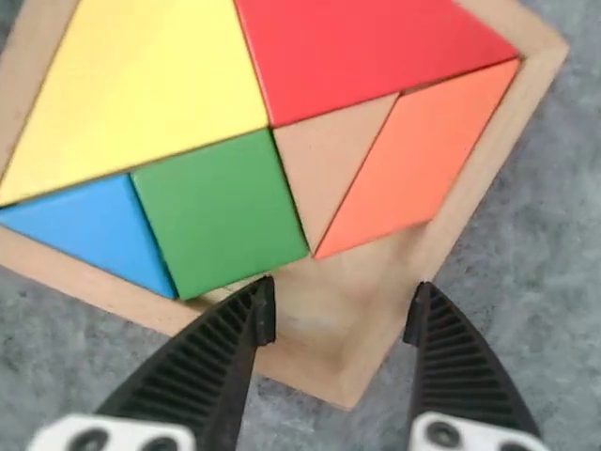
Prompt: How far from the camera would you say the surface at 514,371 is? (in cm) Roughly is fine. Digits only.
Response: 15

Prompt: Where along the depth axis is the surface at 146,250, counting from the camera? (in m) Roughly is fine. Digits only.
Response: 0.11

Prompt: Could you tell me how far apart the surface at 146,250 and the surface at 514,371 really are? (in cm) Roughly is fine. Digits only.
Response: 13

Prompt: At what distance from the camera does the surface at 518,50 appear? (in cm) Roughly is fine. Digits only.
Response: 11

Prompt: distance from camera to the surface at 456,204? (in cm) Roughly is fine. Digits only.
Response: 12

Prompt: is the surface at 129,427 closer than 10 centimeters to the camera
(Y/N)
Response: Y

